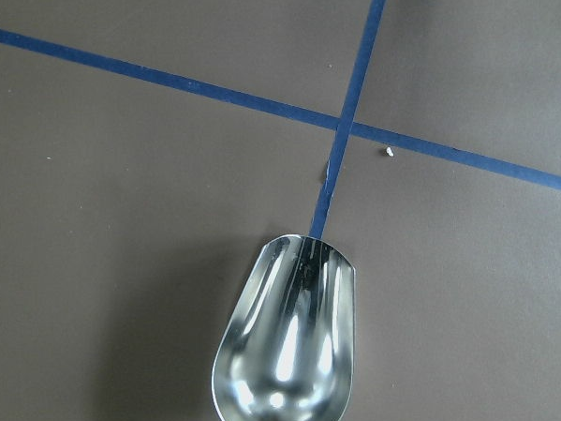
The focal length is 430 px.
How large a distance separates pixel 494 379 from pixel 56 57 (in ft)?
1.394

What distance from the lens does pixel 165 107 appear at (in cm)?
33.5

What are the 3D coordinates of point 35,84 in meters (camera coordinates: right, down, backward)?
(-0.189, -0.097, -0.333)

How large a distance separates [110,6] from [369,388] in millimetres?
359

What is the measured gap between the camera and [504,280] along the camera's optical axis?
34.1 centimetres

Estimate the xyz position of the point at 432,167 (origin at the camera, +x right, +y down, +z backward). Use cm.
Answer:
(11.8, -3.4, -33.8)

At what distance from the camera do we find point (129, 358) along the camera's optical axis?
338 millimetres

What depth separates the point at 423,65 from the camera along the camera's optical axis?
0.337 metres

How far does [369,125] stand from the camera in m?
0.337

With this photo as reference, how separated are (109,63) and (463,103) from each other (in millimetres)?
275

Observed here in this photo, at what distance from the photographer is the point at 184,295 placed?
1.108 ft

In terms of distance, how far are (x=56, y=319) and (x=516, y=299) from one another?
0.361 meters

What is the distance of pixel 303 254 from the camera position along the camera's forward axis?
12.89 inches

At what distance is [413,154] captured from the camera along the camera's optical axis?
0.338m

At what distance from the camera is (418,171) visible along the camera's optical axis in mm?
338

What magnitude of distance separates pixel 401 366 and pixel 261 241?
148 millimetres

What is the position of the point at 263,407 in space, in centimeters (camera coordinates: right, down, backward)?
(-1.2, 14.2, -31.2)

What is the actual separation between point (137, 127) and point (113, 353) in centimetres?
17.6
